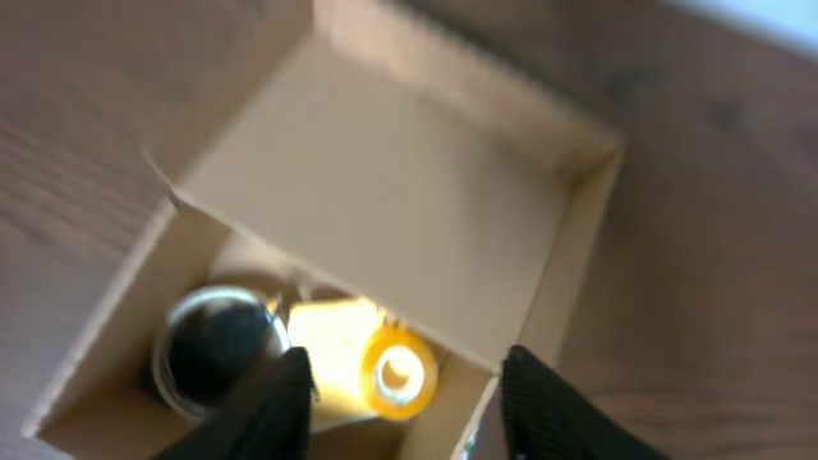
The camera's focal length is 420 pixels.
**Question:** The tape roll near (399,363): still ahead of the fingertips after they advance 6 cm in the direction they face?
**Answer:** yes

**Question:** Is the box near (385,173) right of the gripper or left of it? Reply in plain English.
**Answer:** With the gripper as reference, the box near (385,173) sits to the left.

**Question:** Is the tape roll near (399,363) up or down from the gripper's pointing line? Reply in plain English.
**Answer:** In the tool frame, pointing straight at the tape roll near (399,363) requires the gripper to move down.

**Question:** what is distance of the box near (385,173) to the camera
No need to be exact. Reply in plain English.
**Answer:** The camera is separated from the box near (385,173) by 23 cm.

